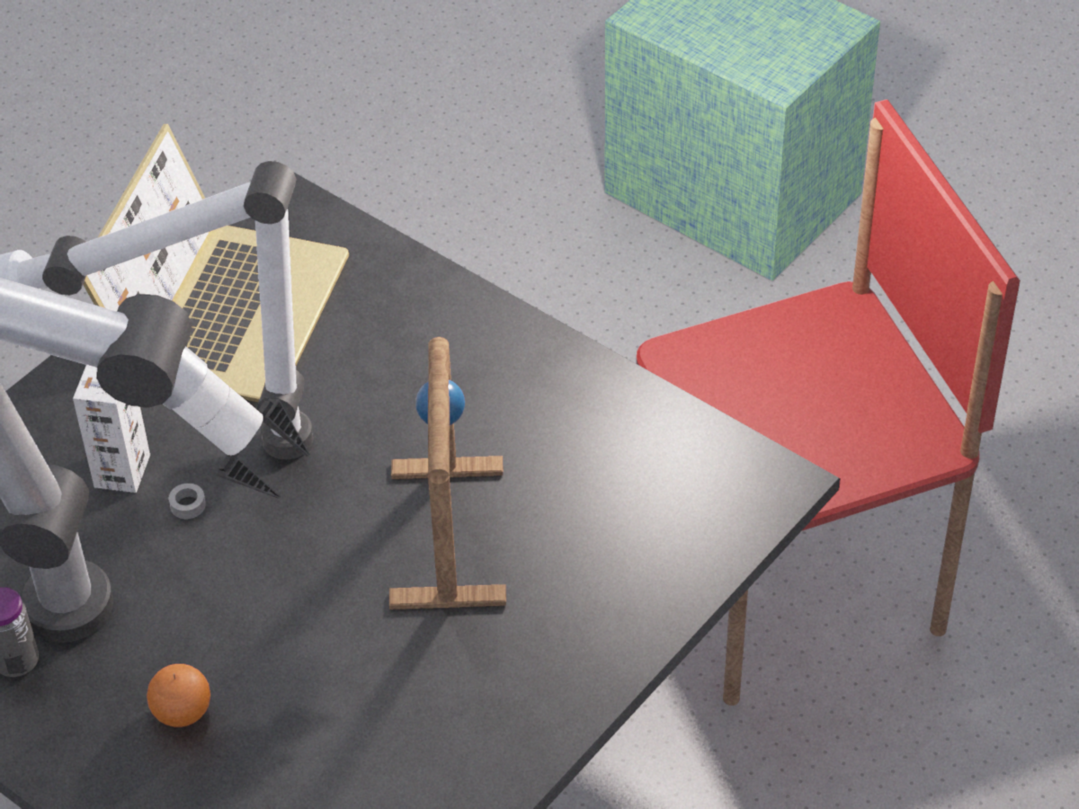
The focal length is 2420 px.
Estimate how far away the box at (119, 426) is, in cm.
347.4
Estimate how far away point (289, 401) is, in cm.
341.4
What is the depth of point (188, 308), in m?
3.69
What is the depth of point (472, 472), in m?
3.46
